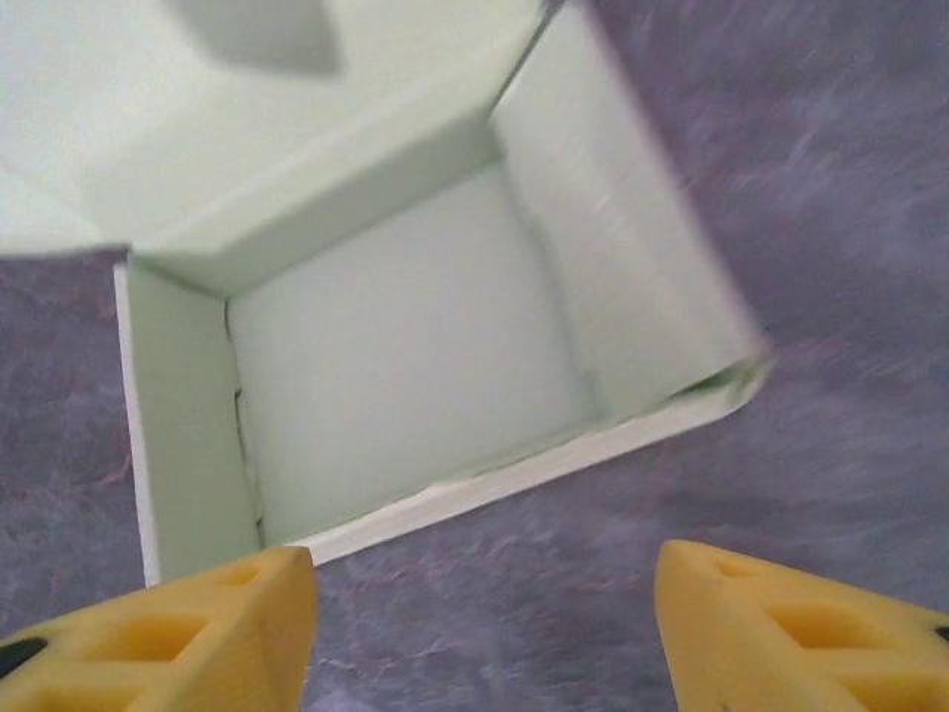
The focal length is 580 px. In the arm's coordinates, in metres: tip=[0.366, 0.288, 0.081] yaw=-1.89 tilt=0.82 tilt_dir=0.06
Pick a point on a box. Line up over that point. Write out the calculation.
Box: pixel (423, 285)
Going straight down, the gripper lands at: (571, 554)
Offset right in the picture ≈ -0.042 m
Offset up in the picture ≈ 0.081 m
Picture right, in the arm's axes = (cos(yaw), sin(yaw)) = (cos(-1.89), sin(-1.89)) = (-0.314, -0.949)
Picture up, in the arm's axes = (-sin(yaw), cos(yaw)) = (0.949, -0.314)
Move = offset right × picture right + offset up × picture up = -0.042 × (-0.314, -0.949) + 0.081 × (0.949, -0.314) = (0.090, 0.014) m
Target = tip + move = (0.366, 0.288) + (0.090, 0.014) = (0.456, 0.302) m
Length of the move = √(0.090² + 0.014²) = 0.091 m
Lined up before moving (within 0.02 m)? 0.091 ≥ 0.02, so no
